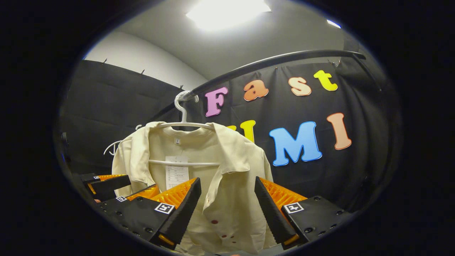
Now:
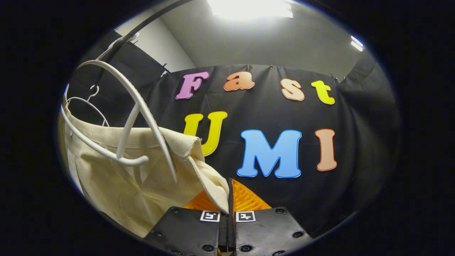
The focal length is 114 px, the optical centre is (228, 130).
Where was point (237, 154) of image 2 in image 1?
[270, 149]
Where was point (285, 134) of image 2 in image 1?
[303, 125]
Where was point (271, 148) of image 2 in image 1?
[295, 139]
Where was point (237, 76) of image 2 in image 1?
[252, 85]
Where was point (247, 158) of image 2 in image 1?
[278, 151]
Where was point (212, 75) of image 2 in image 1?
[230, 89]
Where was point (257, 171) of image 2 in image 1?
[288, 160]
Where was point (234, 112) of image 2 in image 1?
[259, 117]
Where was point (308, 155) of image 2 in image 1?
[325, 139]
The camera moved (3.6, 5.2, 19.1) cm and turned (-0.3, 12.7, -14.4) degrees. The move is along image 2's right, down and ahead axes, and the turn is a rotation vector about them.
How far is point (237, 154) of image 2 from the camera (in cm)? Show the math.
Same point in image 1: (270, 149)
Lens distortion: small
Corrected for the turn = (270, 149) rotated by (0.3, -12.7, 14.4) degrees = (238, 154)
Shift in x = 238 - 237 = 1 px, too small to triangulate
Depth by eye ~ 59.7 cm
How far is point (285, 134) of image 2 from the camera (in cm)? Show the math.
Same point in image 1: (303, 125)
Lens distortion: too large to triangulate
Depth by eye ~ 57.8 cm
